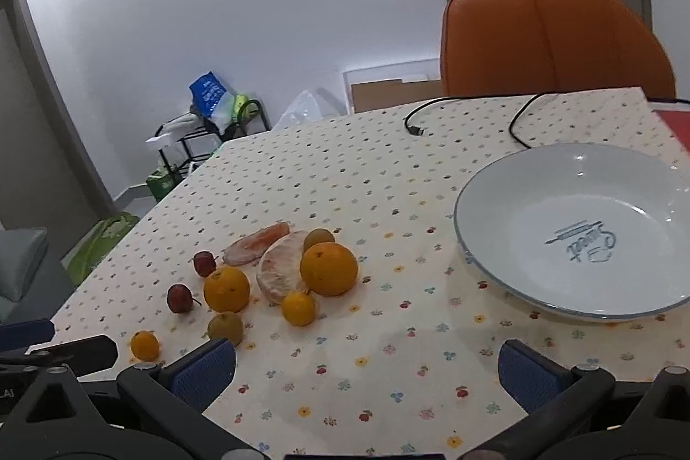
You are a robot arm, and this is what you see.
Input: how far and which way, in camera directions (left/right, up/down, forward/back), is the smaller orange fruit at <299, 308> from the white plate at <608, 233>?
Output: left 23.6 cm / down 5.3 cm / forward 0.7 cm
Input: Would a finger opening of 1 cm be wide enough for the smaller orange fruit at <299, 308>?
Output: nope
